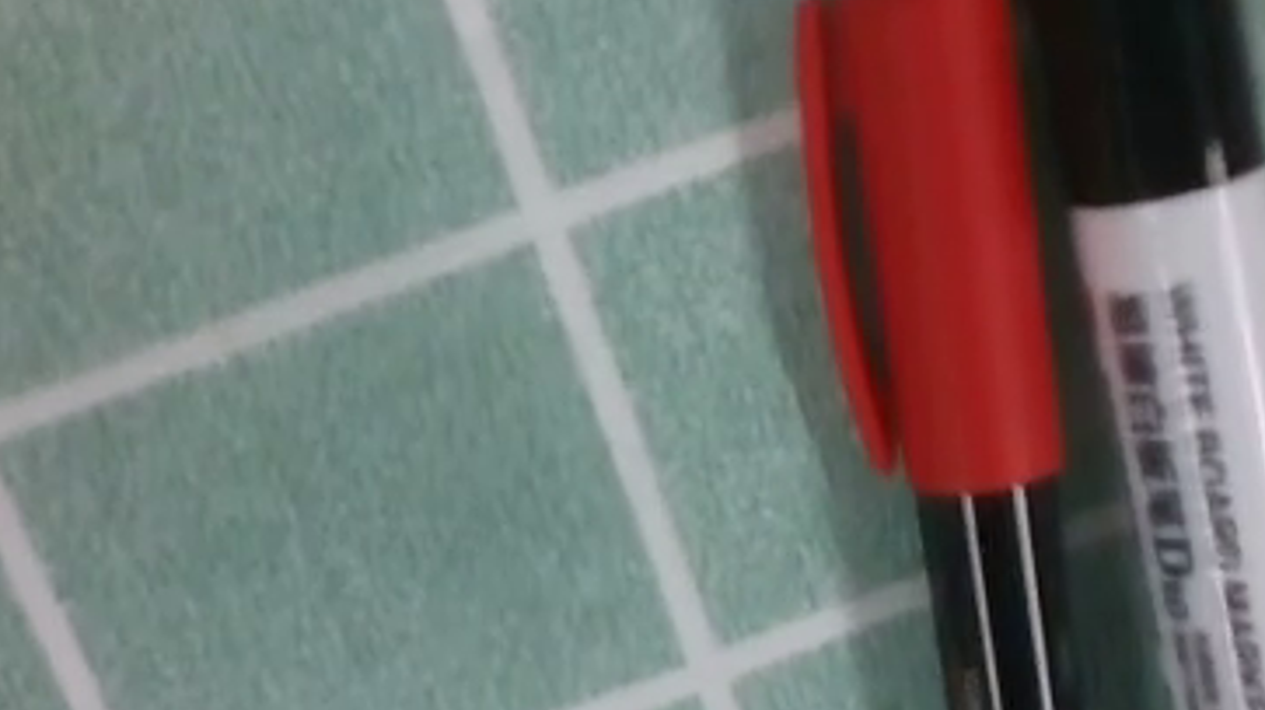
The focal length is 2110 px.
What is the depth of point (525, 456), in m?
0.17
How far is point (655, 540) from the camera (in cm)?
16.8
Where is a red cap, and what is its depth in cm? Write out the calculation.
Position in the image: (906, 61)
Edge pixels: (816, 233), (1031, 206)
Span in the image = sqrt((1031 - 816)^2 + (233 - 206)^2) = 217 px
Physical span ≈ 1.6 cm
Distance = focal length * physical span / span in the image = 2110 * 1.6 / 217 = 15.6 cm
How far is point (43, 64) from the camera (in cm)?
15.5
